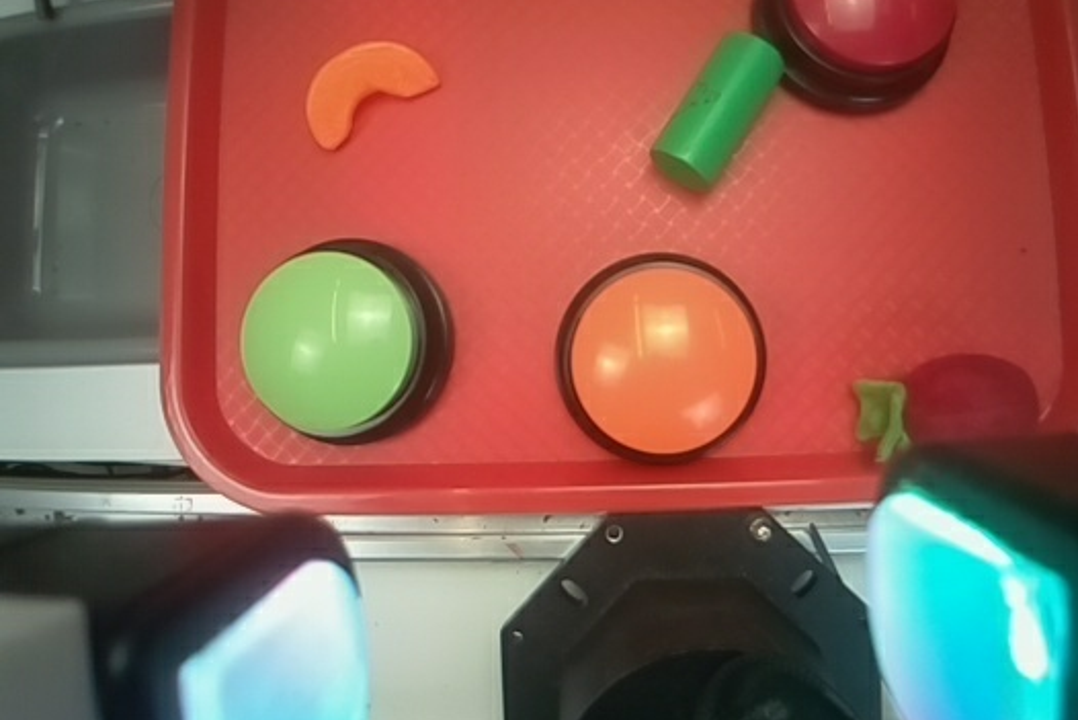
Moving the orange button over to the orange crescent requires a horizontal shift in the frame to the left.
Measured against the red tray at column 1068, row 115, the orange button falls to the left in the image.
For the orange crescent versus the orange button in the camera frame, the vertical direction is up.
